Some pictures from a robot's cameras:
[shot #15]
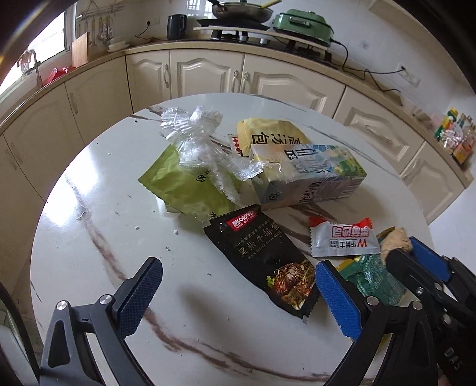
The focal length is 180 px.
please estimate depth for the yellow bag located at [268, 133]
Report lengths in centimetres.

22.0

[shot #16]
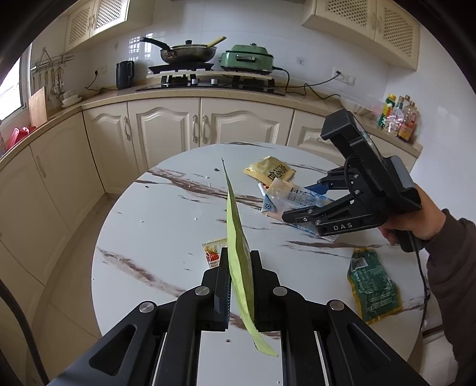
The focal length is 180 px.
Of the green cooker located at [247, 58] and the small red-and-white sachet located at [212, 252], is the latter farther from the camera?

nope

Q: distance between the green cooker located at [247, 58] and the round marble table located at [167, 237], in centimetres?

78.3

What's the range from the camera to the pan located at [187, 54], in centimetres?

64.9

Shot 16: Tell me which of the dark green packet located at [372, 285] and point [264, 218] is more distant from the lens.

point [264, 218]

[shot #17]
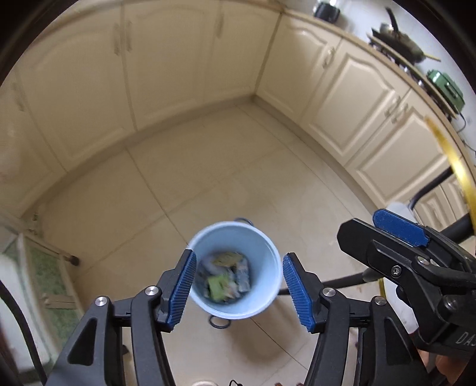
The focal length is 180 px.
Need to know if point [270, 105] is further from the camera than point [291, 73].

yep

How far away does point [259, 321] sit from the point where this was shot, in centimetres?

60.3

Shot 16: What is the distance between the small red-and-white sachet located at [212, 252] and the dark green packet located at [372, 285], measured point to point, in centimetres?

20.3

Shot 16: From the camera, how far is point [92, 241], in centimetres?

91.4

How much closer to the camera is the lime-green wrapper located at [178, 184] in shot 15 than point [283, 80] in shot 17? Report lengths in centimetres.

79.5

